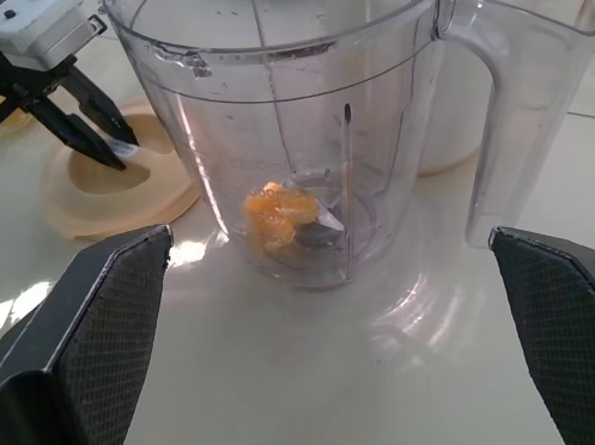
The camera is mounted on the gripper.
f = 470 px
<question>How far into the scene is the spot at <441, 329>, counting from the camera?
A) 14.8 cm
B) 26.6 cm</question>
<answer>B)</answer>
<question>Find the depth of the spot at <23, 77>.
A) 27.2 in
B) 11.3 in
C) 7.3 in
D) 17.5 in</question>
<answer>B)</answer>
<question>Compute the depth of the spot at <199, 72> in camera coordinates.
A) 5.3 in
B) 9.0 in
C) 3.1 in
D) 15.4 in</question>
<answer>A)</answer>
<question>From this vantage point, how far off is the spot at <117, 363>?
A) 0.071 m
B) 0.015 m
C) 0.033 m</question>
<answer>A)</answer>
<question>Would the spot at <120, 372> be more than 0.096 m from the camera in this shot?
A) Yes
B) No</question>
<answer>B)</answer>
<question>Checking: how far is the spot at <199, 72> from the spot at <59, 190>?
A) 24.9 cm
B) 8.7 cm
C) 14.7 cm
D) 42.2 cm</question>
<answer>A)</answer>
